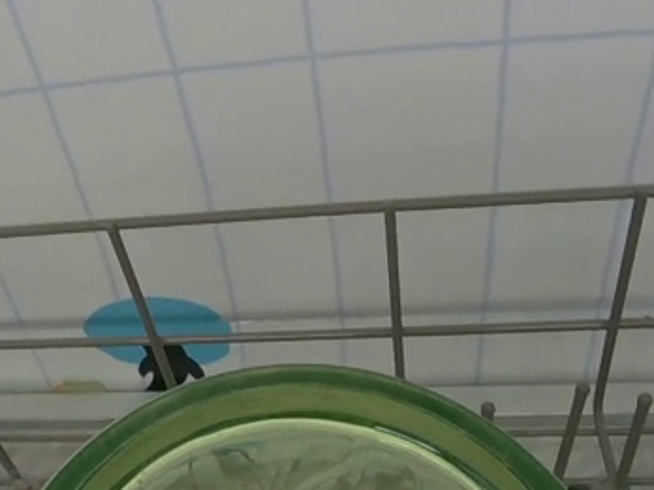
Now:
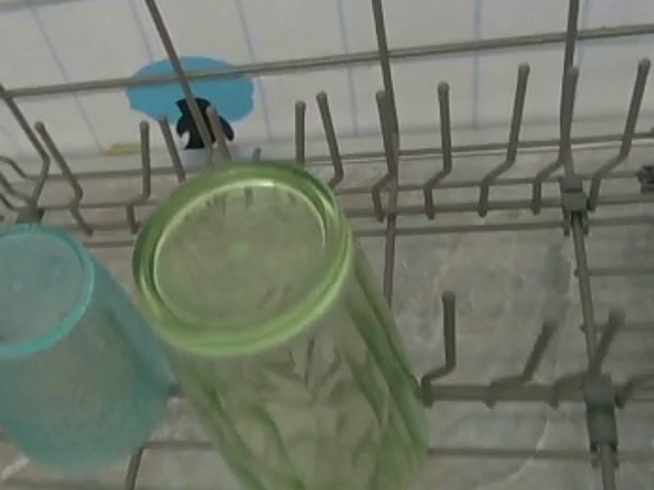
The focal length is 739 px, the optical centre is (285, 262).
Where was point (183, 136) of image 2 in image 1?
[145, 376]
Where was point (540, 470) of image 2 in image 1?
out of view
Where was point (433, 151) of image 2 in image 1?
hidden
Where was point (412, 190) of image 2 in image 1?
hidden
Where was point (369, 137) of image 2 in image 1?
hidden
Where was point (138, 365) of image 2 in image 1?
out of view
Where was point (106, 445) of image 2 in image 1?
out of view
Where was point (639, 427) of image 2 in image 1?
out of view
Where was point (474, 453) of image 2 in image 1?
out of view
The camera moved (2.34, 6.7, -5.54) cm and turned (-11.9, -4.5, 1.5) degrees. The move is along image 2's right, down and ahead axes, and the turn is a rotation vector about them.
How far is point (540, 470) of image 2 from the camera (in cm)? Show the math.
Match in image 1: out of view, so can't triangulate
Depth by eye ≈ 32.2 cm
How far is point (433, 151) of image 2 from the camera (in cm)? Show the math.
Match in image 1: hidden, so can't triangulate
Depth by eye ≈ 45.5 cm
